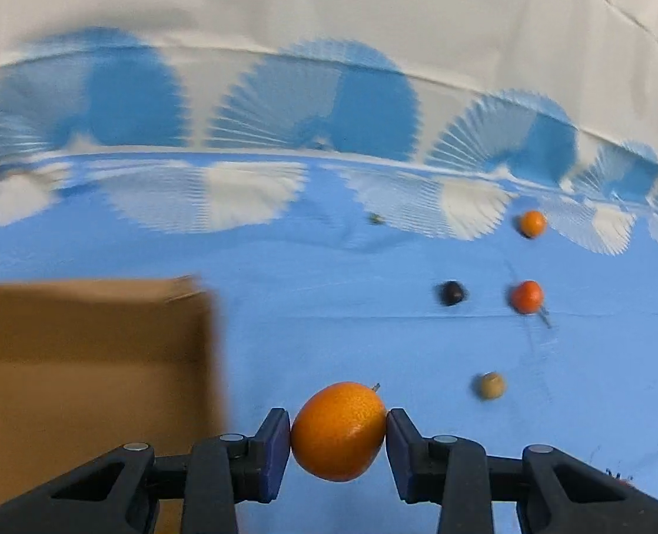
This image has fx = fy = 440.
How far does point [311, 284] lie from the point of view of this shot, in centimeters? Roughly 43.6 cm.
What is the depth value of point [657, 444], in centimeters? That's 39.0 cm.
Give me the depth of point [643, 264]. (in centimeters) 60.3 cm, roughly.
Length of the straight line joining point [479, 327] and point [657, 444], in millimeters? Around 285 mm.
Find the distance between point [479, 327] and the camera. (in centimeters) 44.8 cm.
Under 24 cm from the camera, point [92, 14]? no
